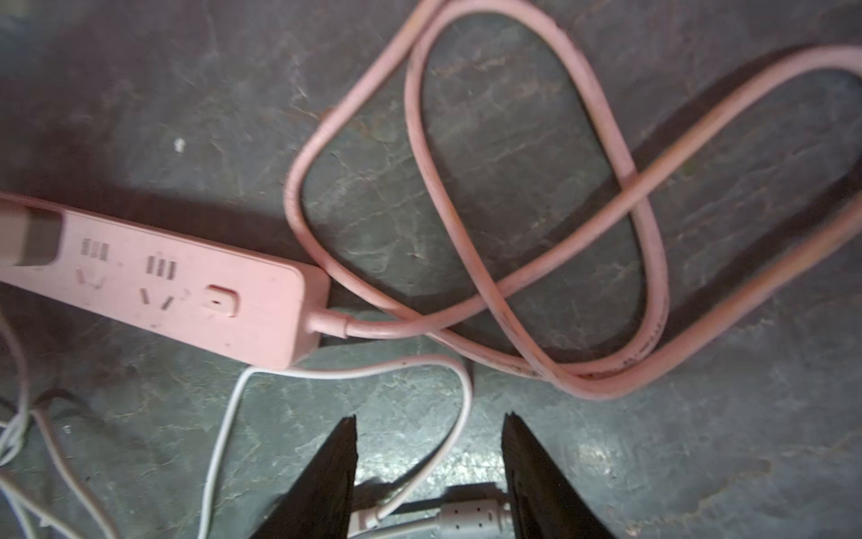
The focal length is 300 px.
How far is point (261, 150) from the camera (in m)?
0.16
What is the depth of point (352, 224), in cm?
15.3
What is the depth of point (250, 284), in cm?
13.2
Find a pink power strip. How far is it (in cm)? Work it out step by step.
Pixel: (222, 298)
Edge pixels: (144, 329), (168, 231)
Apparent size = sqrt((168 - 144)^2 + (329 - 231)^2) = 101 px
Actual size: about 4.5 cm
Distance from the camera = focal length * actual size / apparent size = 300 * 4.5 / 101 = 13.4 cm
